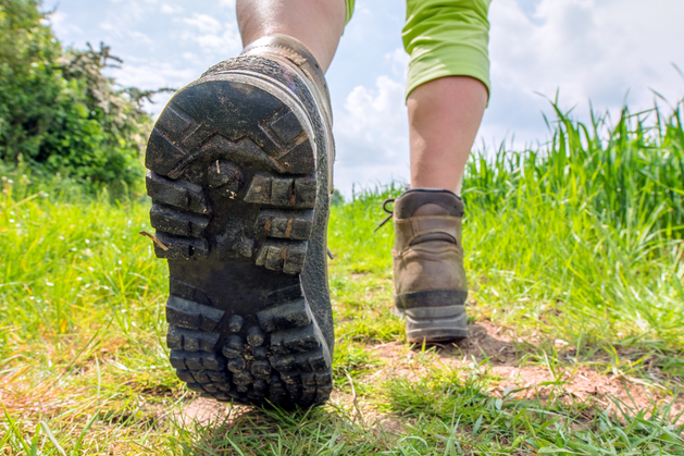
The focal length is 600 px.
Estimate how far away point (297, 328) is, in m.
0.482
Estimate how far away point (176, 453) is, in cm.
49.7
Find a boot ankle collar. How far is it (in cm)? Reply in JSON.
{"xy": [427, 198], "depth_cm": 74.9}
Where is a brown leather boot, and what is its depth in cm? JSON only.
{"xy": [430, 265], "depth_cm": 74.2}
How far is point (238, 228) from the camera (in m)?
0.464
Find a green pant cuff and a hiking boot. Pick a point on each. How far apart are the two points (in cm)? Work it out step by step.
Green pant cuff: pixel (448, 65), depth ≈ 72.8 cm
Hiking boot: pixel (249, 225), depth ≈ 46.4 cm
Gap in the image plane ≈ 28.3 cm
Depth gap = 72.8 - 46.4 = 26.4 cm
Total distance = sqrt(gap in the image plane^2 + depth gap^2) = sqrt(28.3^2 + 26.4^2) = 38.7 cm
